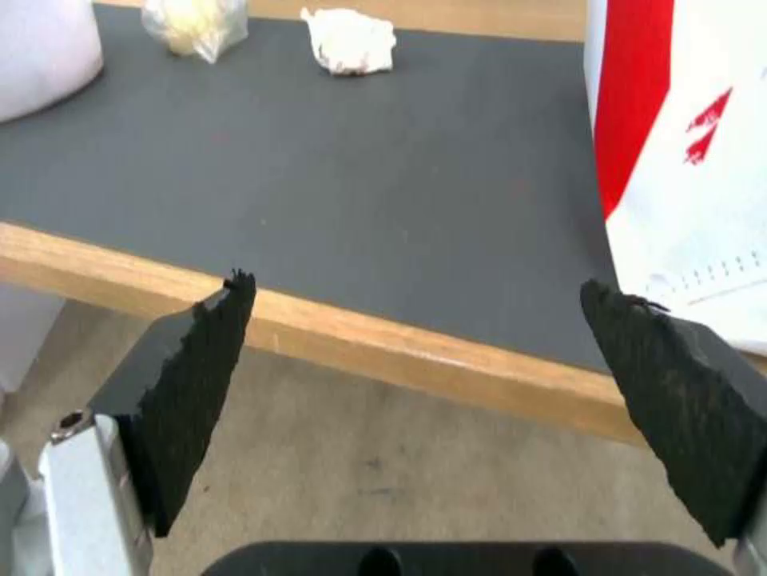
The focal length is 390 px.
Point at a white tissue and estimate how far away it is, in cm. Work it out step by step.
Pixel: (352, 42)
Edge pixels: (311, 40), (395, 43)
Apparent size = √((395 − 311)² + (43 − 40)²) = 84 px
Actual size ≈ 8.9 cm
Distance = focal length × actual size ÷ apparent size = 390 × 8.9 ÷ 84 = 41.3 cm
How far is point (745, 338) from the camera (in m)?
0.183
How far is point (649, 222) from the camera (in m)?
0.186
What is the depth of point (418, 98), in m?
0.387
